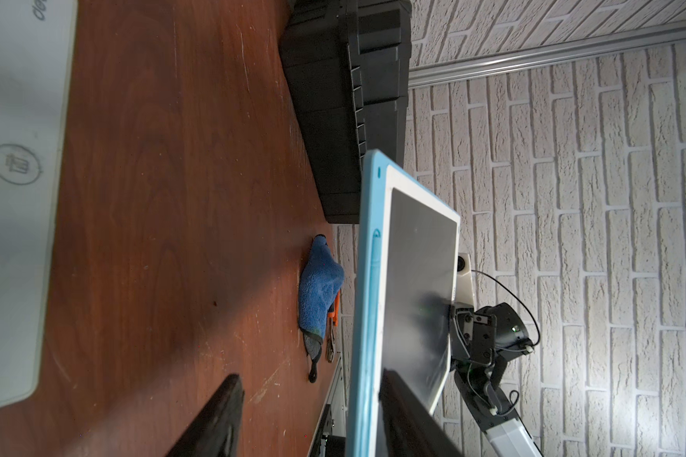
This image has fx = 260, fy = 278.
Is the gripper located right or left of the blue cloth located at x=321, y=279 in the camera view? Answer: left
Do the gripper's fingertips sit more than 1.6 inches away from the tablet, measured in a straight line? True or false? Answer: true
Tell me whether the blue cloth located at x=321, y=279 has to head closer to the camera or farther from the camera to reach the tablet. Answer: closer
